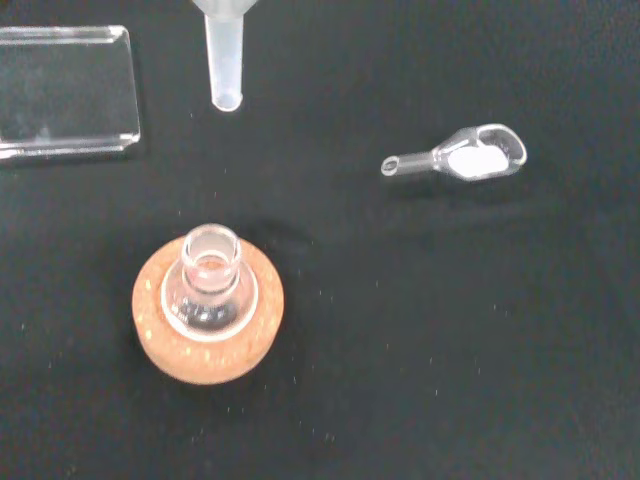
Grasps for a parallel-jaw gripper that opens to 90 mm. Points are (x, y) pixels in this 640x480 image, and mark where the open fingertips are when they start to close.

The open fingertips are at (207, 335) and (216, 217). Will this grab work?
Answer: Yes

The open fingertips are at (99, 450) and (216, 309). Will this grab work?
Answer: No

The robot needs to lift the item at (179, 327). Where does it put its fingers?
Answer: [[125, 335], [245, 205]]

